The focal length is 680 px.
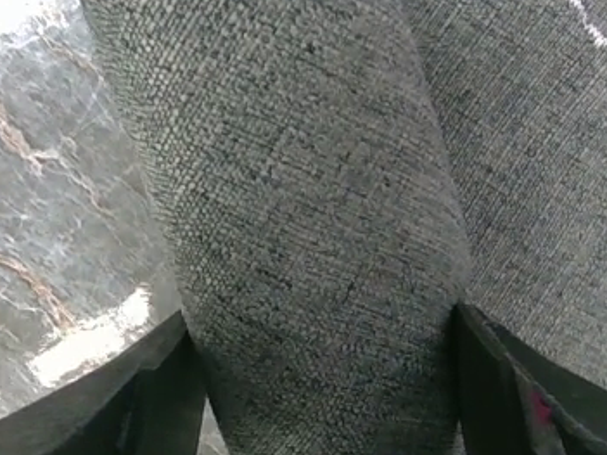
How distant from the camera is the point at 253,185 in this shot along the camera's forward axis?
4.48 inches

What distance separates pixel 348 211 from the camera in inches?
4.59

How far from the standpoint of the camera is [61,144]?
144 mm

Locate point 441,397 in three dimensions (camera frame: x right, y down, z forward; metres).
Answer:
(0.027, 0.033, 0.131)

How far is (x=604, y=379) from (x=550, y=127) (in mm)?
65

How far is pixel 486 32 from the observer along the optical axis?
14.0cm

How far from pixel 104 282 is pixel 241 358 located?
0.046 meters

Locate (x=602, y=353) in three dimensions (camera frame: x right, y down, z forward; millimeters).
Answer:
(73, 31, 160)

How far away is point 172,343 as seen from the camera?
0.121m

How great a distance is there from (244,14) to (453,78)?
0.176ft

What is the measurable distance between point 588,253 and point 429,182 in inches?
2.12

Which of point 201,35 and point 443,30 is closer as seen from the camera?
point 201,35

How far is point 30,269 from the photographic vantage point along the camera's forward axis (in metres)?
0.150

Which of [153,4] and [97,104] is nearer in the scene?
[153,4]

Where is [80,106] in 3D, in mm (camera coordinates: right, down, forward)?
(-46, -25, 142)

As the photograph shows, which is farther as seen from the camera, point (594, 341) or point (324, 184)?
point (594, 341)

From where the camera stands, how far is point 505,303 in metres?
0.156

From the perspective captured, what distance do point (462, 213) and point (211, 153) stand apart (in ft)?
0.207

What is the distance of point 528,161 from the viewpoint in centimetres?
14.7

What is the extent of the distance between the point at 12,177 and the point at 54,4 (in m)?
0.037

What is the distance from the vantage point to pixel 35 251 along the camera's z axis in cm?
14.9
